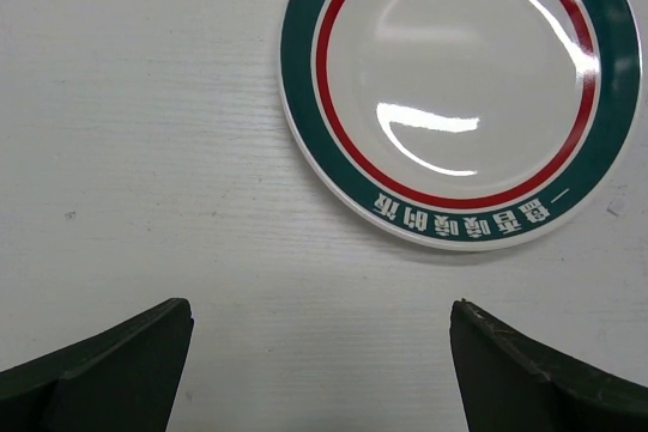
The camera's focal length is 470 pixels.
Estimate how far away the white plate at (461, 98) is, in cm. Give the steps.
Physical size ≈ 17.5 cm
Opposite edges: (285, 108), (636, 108)
Size in pixels = 636 - 285 = 351 px
Depth = focal length · physical size / size in pixels = 470 · 17.5 / 351 = 23.4 cm
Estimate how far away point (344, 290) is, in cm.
23.2
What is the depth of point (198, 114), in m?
0.229
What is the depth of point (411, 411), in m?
0.232
